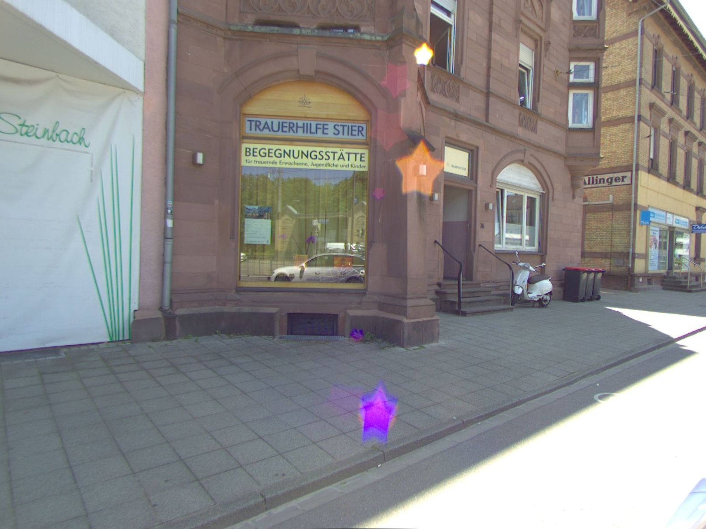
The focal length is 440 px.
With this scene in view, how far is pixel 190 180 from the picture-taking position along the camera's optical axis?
6510 millimetres

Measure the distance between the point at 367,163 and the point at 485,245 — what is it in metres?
5.16

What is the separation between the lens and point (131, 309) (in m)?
6.09

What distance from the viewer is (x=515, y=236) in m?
12.9

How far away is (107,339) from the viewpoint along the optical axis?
5901 mm

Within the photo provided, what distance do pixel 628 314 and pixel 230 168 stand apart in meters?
10.0

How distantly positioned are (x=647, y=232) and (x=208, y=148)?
20270 millimetres

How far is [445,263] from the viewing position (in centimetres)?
1181

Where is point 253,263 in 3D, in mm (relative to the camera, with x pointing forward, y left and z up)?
(7627, 1719, 11)

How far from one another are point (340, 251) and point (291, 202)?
118 cm

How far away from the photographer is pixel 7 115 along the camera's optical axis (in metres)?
5.14

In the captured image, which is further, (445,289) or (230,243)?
(445,289)

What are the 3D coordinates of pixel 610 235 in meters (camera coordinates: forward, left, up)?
(19.76, -11.81, 1.26)

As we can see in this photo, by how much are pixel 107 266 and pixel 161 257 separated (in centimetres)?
68

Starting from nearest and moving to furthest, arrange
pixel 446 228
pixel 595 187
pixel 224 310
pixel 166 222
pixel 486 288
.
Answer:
pixel 166 222, pixel 224 310, pixel 486 288, pixel 446 228, pixel 595 187

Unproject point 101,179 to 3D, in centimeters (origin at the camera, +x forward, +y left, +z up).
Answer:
(579, 328, 107)

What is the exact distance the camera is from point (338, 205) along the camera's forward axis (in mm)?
7621

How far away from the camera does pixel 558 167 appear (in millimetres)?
13687

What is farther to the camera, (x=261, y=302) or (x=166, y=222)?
(x=261, y=302)

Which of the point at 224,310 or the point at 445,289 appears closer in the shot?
the point at 224,310

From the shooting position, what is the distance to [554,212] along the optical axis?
44.8 ft

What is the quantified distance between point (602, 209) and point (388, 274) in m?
17.3

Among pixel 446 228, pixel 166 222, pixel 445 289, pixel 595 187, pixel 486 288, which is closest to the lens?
pixel 166 222
